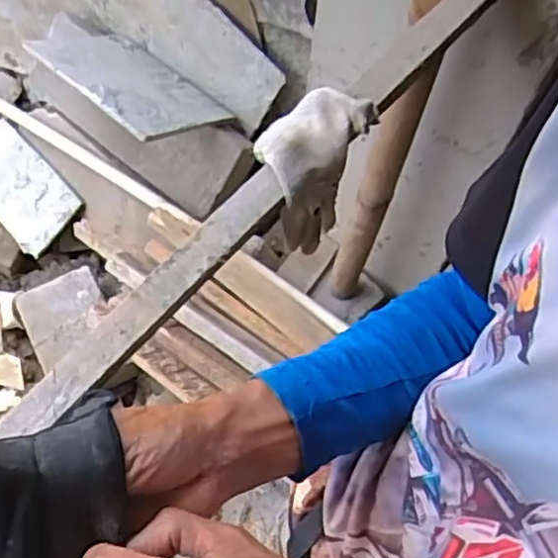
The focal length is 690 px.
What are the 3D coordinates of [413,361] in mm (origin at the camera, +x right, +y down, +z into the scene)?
(87, 54, 451)

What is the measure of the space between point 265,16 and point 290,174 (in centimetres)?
84.2

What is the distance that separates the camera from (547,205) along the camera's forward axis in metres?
0.330

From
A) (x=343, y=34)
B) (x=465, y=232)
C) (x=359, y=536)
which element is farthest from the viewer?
(x=343, y=34)

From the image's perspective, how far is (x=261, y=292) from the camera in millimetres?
1408

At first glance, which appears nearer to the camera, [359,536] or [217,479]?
[217,479]

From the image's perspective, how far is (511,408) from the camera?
0.315m

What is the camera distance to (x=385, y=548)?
1.493 feet

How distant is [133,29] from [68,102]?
0.223 m

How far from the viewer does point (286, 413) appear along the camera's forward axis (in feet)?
1.341

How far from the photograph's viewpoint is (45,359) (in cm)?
156.8

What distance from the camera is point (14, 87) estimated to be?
193.1cm

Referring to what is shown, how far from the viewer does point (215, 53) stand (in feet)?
4.939

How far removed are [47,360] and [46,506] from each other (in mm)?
1319

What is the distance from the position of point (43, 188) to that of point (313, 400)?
1.464m

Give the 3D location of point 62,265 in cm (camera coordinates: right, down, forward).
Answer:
(-55.6, -3.5, 175.0)

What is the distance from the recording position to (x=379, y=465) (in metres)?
0.469

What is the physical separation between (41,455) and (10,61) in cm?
181.3

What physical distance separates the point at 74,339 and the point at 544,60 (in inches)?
44.14

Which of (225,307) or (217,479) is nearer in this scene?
(217,479)

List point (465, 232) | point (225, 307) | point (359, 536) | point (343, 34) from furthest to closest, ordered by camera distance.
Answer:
point (225, 307) > point (343, 34) > point (359, 536) > point (465, 232)

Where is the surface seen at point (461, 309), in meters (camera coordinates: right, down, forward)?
(0.123, 0.021, 0.473)

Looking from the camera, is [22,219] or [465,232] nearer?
[465,232]
